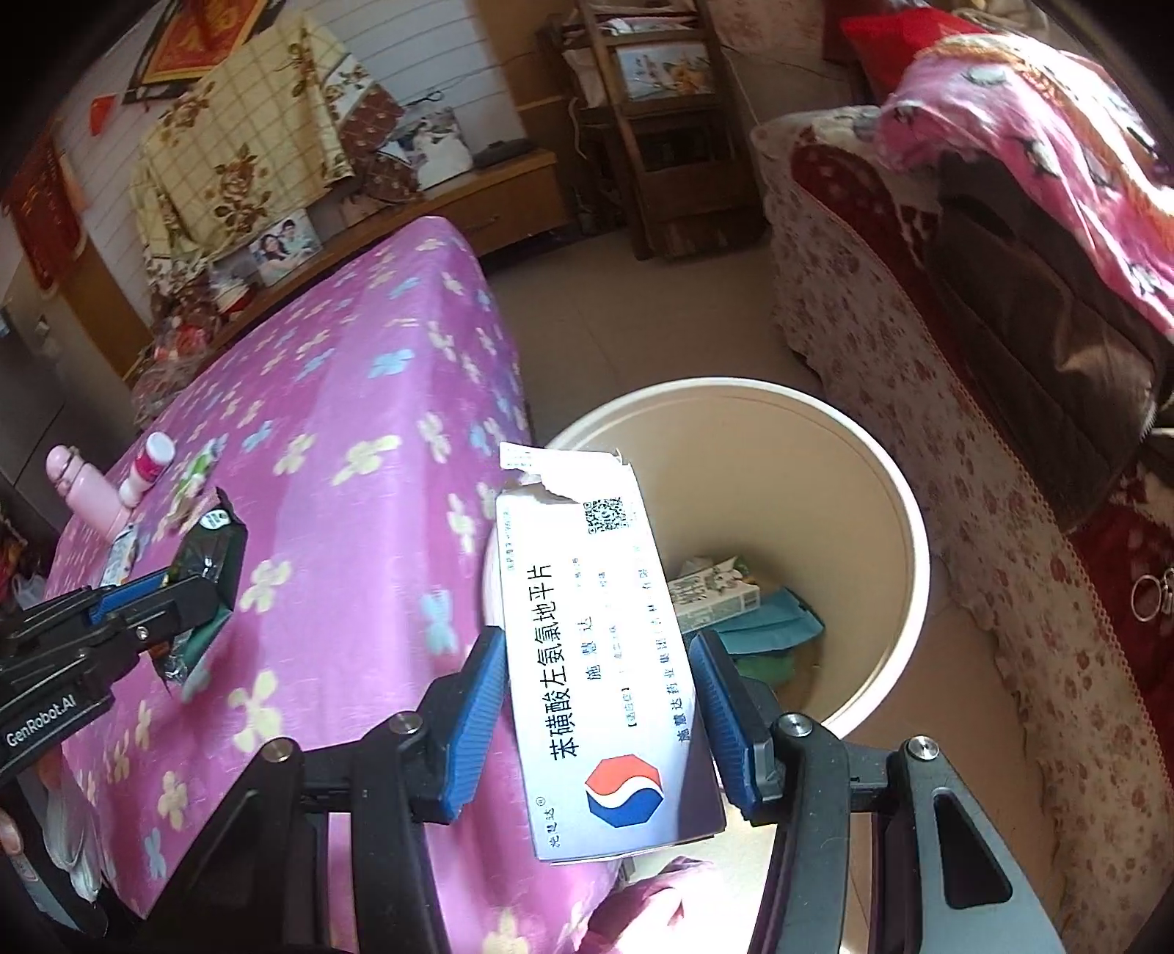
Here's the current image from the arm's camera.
Operator: Sliding the green packet at pixel x=213, y=544 straight sideways out of the frame, which way is the longer trip, right or left?
A) right B) left
Robot: A
Operator: Would a gripper nudging the purple flowered cloth at pixel x=365, y=412 straight to the image's closest side edge push it right or left?
A) right B) left
Robot: B
